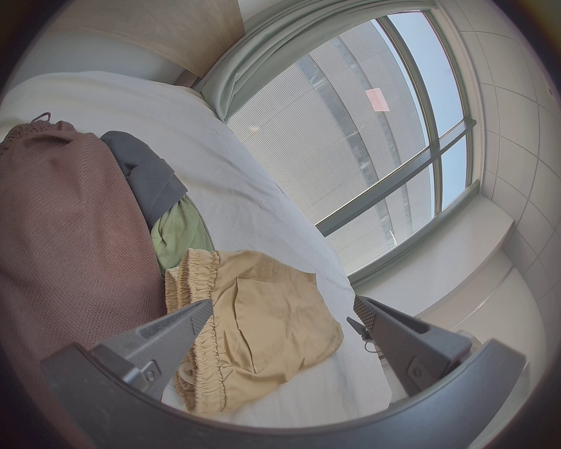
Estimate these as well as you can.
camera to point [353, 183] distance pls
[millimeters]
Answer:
1352
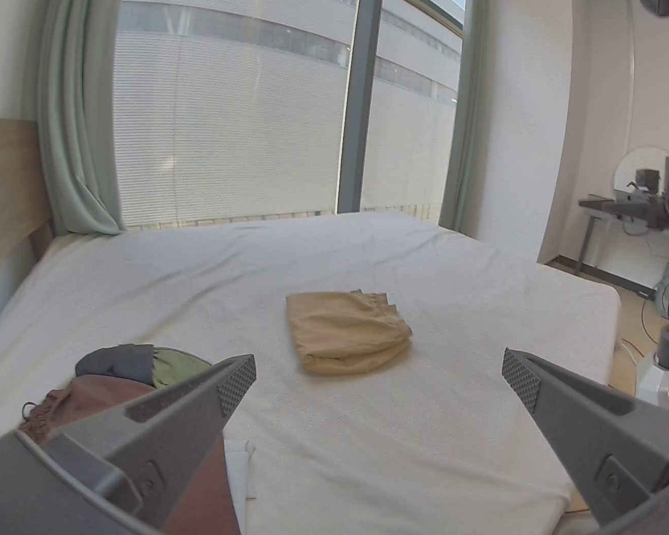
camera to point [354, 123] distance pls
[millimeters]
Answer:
1477
